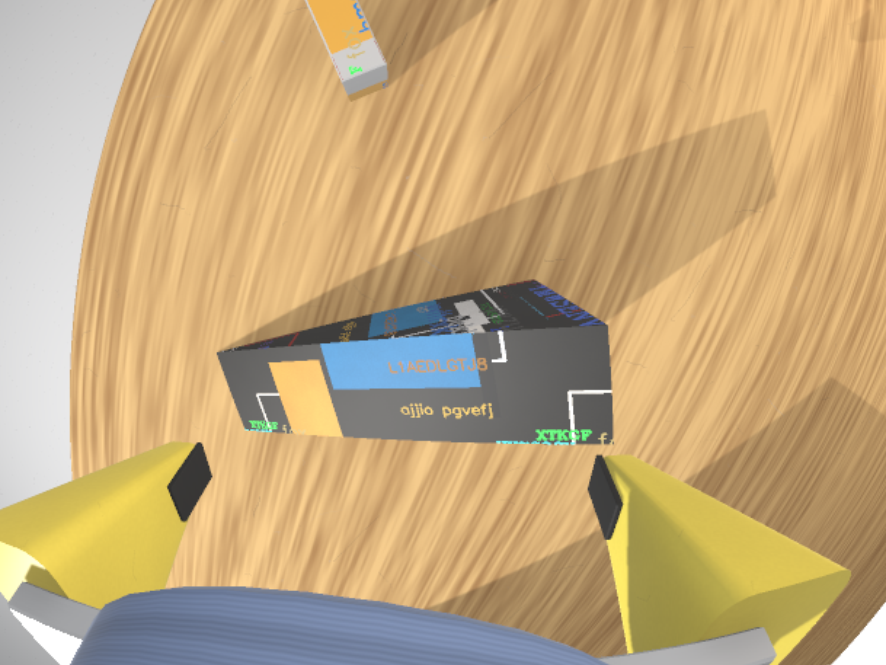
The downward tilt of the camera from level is 73 deg.
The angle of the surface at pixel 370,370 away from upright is 63 deg.
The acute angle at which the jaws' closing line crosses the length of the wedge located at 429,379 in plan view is 12 deg.
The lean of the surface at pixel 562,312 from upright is 0 deg.
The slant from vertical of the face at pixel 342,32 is 90 deg.
